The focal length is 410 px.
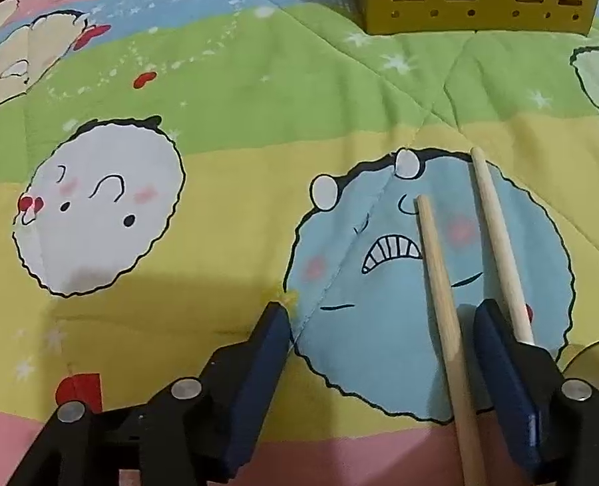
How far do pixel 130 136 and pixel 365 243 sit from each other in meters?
0.125

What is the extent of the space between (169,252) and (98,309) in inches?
1.36

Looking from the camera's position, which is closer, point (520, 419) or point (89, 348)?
point (520, 419)

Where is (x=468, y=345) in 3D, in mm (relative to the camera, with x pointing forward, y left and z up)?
(110, -48, -31)

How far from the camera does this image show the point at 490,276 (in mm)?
119

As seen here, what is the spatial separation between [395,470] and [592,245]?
0.328 ft

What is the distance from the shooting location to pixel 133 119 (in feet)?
0.619

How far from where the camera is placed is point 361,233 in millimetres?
136

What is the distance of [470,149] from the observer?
0.482ft

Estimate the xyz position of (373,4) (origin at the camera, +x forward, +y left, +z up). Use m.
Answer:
(0.190, -0.035, 0.127)

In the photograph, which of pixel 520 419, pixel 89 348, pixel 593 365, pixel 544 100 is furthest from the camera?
pixel 544 100

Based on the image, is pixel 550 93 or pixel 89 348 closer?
pixel 89 348

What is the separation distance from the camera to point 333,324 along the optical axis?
0.121 m

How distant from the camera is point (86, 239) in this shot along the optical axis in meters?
0.153

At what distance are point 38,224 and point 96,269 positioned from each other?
4.9 cm

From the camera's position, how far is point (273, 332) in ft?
0.353

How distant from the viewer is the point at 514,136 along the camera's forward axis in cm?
14.6
